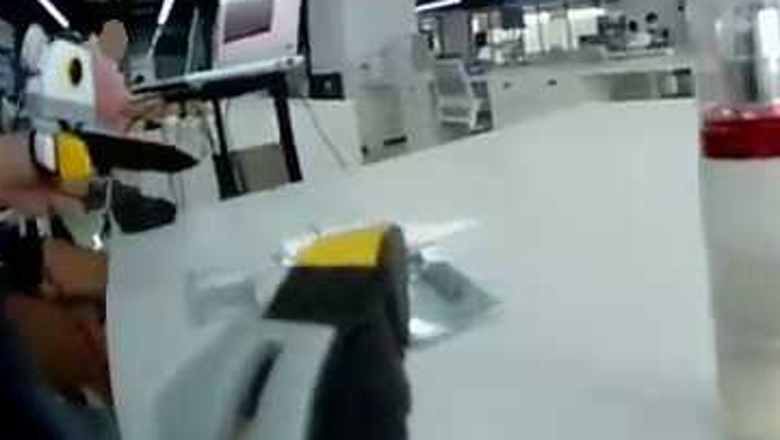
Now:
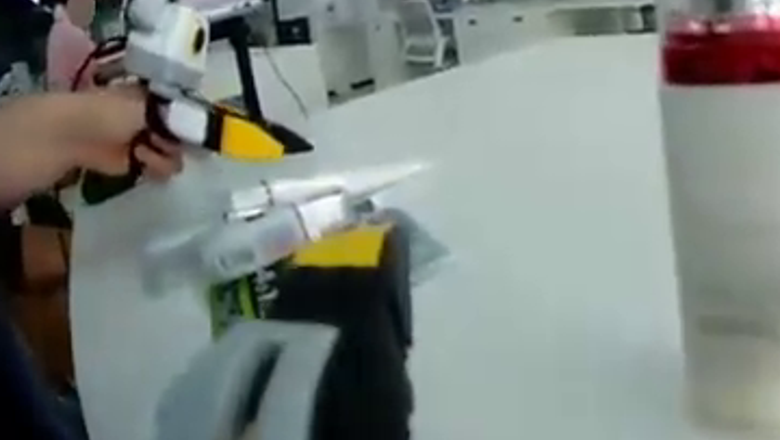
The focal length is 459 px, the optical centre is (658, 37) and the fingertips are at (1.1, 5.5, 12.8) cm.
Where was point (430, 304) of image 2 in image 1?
[475, 347]
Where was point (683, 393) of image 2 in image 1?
[713, 420]
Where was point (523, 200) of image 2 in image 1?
[565, 257]
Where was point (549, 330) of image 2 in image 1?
[589, 370]
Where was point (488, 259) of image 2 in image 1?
[530, 308]
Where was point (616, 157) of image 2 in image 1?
[654, 216]
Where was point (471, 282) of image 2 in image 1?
[514, 329]
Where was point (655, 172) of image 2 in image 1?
[692, 230]
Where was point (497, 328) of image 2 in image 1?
[541, 368]
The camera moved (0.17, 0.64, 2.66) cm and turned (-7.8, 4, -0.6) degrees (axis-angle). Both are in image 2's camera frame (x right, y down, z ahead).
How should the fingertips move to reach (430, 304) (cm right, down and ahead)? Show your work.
Match in image 1: (475, 347)
Lens distortion: too large to triangulate
Depth: about 18.4 cm
Right of the camera: about -11.7 cm
Down from the camera: about 13.7 cm
Offset = (right, down, depth) - fingertips = (-11.7, 13.7, 18.4) - (1.1, 5.5, 12.8) = (-12.8, 8.2, 5.6) cm
Between the fingers? no
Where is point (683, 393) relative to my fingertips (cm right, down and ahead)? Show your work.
Match in image 1: (713, 420)
Lens distortion: too large to triangulate
Depth: about 13.4 cm
Right of the camera: about 0.9 cm
Down from the camera: about 13.4 cm
Offset = (right, down, depth) - fingertips = (0.9, 13.4, 13.4) - (1.1, 5.5, 12.8) = (-0.2, 7.9, 0.6) cm
Between the fingers? no
